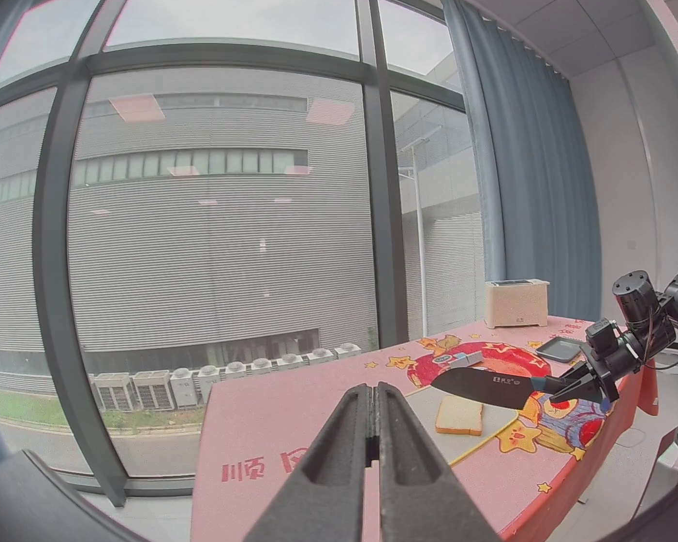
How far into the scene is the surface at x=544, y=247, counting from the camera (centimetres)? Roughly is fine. 134 centimetres.
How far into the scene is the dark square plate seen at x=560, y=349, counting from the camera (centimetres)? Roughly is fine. 53 centimetres.
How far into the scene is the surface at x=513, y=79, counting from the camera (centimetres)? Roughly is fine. 122 centimetres.
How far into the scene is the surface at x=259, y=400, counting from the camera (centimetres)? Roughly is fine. 52 centimetres.
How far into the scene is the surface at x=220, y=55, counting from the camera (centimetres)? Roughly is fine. 86 centimetres.
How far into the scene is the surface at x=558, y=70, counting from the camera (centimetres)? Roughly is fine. 157 centimetres.
